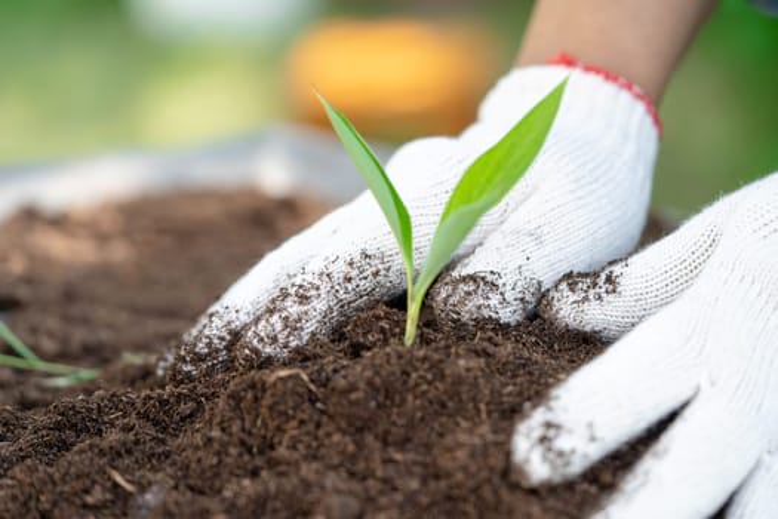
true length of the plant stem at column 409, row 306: 25 mm
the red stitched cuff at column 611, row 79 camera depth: 503 mm
